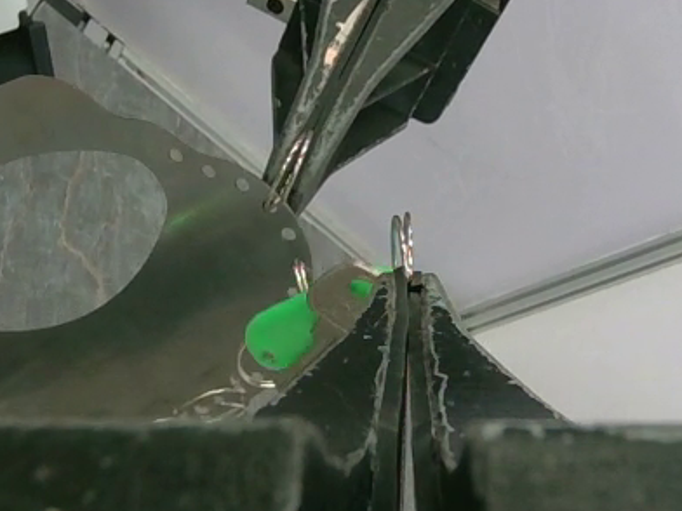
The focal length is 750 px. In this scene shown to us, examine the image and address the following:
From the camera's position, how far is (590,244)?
981mm

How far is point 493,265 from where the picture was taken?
1034mm

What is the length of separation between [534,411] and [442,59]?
0.183 metres

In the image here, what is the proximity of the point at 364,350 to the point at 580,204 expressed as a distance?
878mm

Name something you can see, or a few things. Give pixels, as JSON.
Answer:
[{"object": "keyring", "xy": [280, 332]}]

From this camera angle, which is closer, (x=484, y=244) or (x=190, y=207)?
(x=190, y=207)

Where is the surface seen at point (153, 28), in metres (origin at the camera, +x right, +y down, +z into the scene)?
(-0.191, -0.235, 0.782)

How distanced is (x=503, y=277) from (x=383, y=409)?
997 millimetres

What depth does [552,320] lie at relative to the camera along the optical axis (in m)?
1.042

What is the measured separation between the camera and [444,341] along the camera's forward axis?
0.104 m

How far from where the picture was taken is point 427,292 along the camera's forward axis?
13.1 cm

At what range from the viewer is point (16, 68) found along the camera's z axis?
0.441 m

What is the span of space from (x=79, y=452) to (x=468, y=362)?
0.068 meters

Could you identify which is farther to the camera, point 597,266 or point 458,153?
point 597,266

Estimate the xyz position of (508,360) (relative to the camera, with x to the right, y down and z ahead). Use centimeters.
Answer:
(23.9, 14.7, 105.4)

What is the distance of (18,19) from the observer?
0.436m

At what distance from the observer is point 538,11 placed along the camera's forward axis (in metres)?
0.721

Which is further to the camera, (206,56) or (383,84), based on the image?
(206,56)
